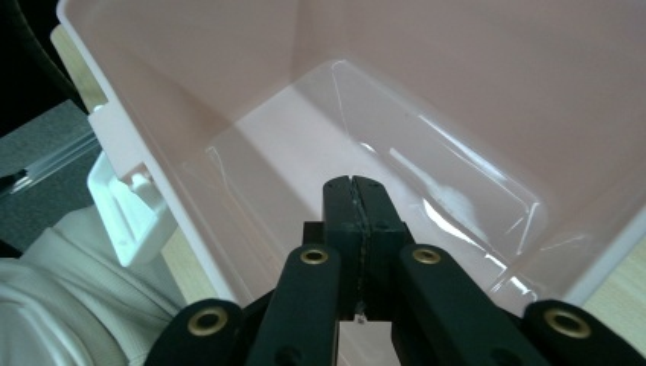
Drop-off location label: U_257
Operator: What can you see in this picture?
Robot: I see my black gripper with its jaws closed over a large pale pinkish plastic bin that has something clear and shiny in the bottom, with a white plastic piece and some light-coloured fabric off to the left.
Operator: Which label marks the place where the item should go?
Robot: U_257
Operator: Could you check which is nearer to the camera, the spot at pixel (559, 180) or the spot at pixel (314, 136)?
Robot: spot at pixel (559, 180)
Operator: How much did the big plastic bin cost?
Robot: I can't tell what the bin cost from this photo.
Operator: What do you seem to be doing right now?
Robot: I seem to be reaching into a plastic bin, perhaps to pick something up or put something down, but I can't be sure which.
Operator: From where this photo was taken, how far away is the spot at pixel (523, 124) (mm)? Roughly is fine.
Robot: 181
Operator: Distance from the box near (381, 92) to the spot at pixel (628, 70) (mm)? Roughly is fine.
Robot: 155
